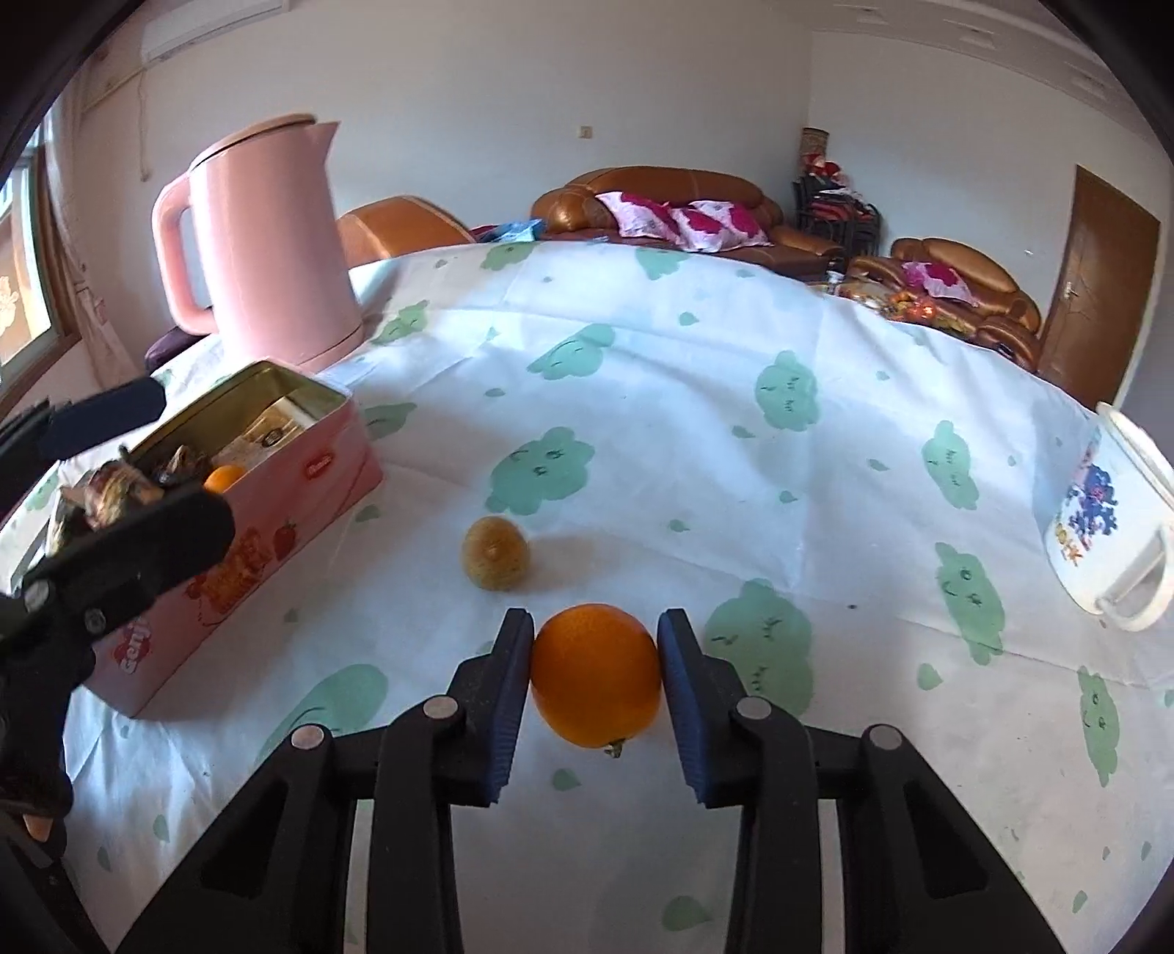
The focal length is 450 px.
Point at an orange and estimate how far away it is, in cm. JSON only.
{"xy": [593, 664], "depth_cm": 10.4}
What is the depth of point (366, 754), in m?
0.066
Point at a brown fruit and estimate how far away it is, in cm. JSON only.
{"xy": [495, 551], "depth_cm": 15.6}
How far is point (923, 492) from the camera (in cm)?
20.6
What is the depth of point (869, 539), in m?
0.180
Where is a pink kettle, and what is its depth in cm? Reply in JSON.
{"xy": [287, 306], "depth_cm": 27.5}
